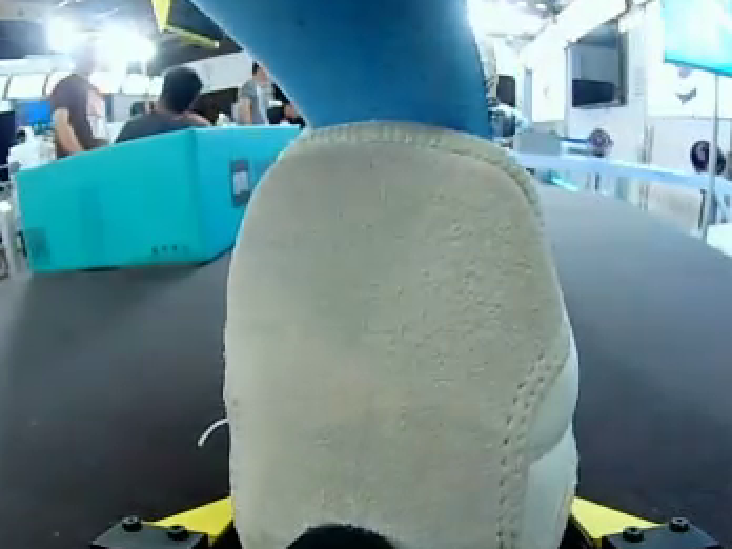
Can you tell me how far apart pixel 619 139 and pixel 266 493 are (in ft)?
18.506

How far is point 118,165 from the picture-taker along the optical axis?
41.8 centimetres

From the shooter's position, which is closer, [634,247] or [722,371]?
[722,371]

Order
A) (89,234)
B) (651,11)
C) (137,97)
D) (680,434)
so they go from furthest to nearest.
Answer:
(137,97) → (651,11) → (89,234) → (680,434)

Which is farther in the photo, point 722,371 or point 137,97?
point 137,97

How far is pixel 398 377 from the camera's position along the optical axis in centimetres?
6.2

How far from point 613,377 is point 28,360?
38.5cm

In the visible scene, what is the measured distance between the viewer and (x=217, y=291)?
1.186 ft

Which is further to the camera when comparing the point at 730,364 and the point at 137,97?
the point at 137,97

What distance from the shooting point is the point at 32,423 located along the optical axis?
184 mm

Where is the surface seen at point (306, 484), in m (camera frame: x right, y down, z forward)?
(-0.010, 0.033, 0.064)

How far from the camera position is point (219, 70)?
5.786m

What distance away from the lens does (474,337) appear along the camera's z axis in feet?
0.201

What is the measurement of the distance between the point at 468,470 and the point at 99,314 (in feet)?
1.190

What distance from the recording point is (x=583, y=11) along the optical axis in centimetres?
461.2

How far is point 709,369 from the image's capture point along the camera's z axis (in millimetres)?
208

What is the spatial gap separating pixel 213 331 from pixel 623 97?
5628mm

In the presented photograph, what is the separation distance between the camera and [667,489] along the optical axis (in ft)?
0.423

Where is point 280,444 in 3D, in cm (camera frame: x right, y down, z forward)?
(-1.4, 2.7, 6.7)

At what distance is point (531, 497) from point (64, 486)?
0.187 metres

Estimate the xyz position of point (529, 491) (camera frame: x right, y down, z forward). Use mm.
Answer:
(25, 33, 59)

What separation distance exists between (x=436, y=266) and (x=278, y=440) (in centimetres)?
3.7

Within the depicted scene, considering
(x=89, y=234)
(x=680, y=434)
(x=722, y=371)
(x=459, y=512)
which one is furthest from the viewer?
(x=89, y=234)
